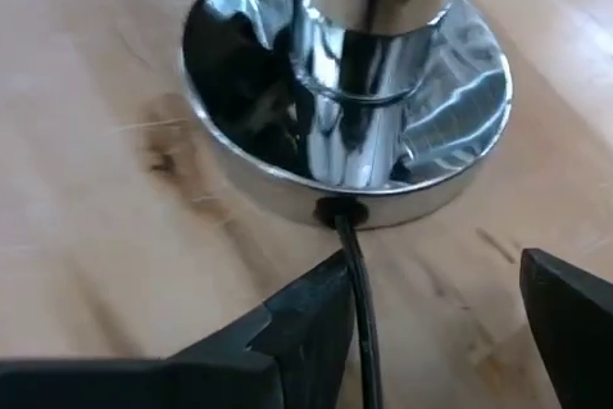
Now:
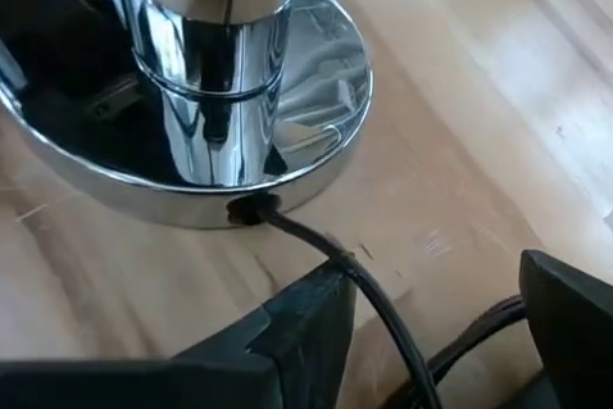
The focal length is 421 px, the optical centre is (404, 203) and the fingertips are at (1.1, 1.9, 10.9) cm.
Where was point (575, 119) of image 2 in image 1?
out of view
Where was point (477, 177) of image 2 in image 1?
out of view
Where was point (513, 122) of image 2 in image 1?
out of view
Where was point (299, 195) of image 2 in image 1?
[433, 201]
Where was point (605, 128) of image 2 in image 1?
out of view
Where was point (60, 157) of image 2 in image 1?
[237, 157]
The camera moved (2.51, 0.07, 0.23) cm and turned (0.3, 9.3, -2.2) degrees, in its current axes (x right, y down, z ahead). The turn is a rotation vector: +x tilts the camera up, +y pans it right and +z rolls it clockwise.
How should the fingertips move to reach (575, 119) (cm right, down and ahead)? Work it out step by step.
In image 1: out of view, so can't triangulate
Depth by eye ~ 19.6 cm
Right of the camera = (x - centre x) * depth / focal length = (575 - 404) * 19.6 / 421 = 8.0 cm
Down from the camera = (y - centre y) * depth / focal length = (119 - 203) * 19.6 / 421 = -3.9 cm
Offset = (right, down, depth) - fingertips = (8.0, -3.9, 19.6) - (1.1, 1.9, 10.9) = (6.9, -5.8, 8.7) cm
Between the fingers? no
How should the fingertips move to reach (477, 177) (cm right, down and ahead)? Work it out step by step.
In image 1: out of view, so can't triangulate
Depth by eye ~ 15.8 cm
Right of the camera = (x - centre x) * depth / focal length = (477 - 404) * 15.8 / 421 = 2.7 cm
Down from the camera = (y - centre y) * depth / focal length = (177 - 203) * 15.8 / 421 = -1.0 cm
Offset = (right, down, depth) - fingertips = (2.7, -1.0, 15.8) - (1.1, 1.9, 10.9) = (1.6, -2.9, 4.9) cm
Between the fingers? no
